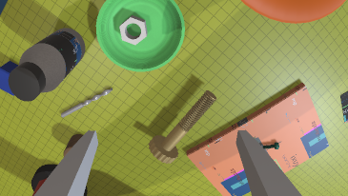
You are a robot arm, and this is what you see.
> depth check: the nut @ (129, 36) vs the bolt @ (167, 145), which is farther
the bolt
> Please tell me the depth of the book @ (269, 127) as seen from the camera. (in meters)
0.33 meters
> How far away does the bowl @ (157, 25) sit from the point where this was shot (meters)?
0.27 meters
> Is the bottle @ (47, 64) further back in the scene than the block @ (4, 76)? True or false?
false
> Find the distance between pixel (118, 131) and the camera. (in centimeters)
34 centimeters
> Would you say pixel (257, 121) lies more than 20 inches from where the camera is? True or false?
false
